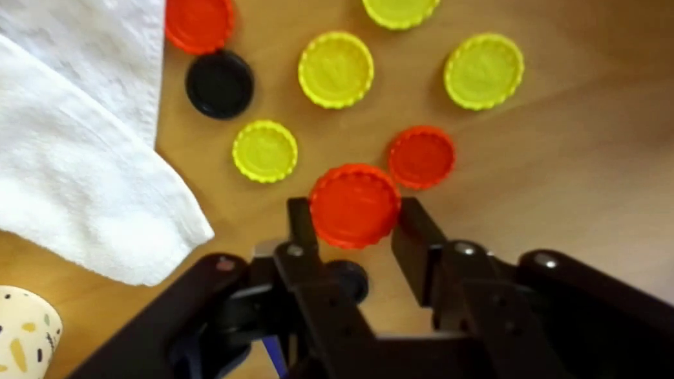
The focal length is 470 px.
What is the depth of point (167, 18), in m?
0.20
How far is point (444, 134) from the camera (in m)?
0.22
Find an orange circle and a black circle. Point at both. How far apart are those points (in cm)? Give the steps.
Orange circle: at (199, 4), depth ~ 20.1 cm
Black circle: at (219, 75), depth ~ 21.6 cm
Difference in the image plane ~ 2.8 cm
Depth difference = 21.6 - 20.1 = 1.5 cm
Total distance = sqrt(difference in the image plane**2 + depth difference**2) = sqrt(2.8**2 + 1.5**2) = 3.2 cm
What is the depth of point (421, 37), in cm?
20.3
